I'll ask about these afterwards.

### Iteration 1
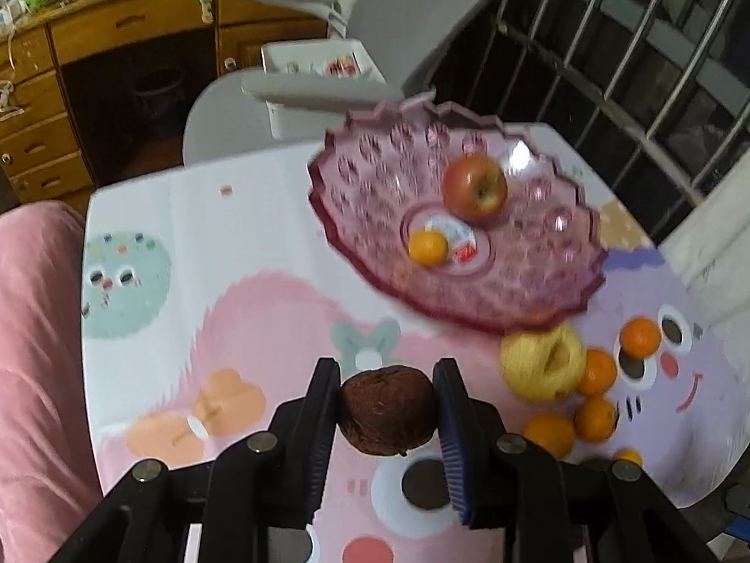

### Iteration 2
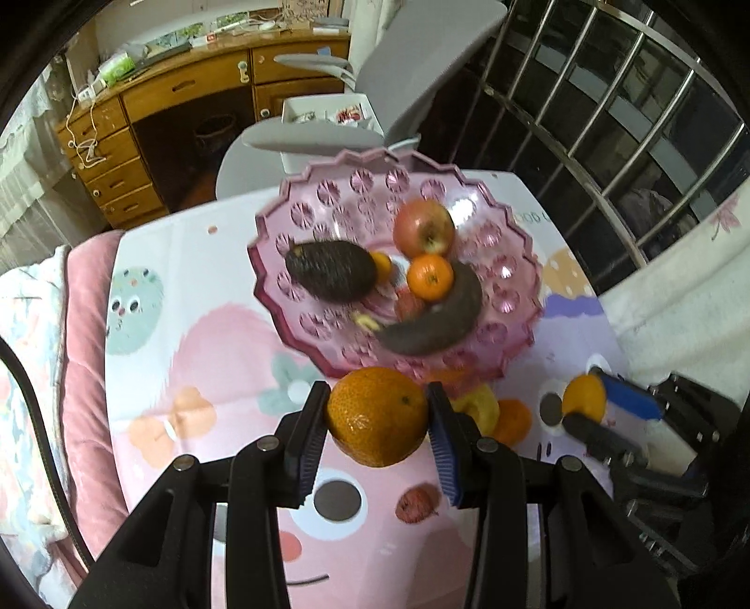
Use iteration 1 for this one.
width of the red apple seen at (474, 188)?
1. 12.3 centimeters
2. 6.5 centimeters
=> 2. 6.5 centimeters
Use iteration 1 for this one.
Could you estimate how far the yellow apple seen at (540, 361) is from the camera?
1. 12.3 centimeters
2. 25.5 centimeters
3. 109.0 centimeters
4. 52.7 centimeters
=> 2. 25.5 centimeters
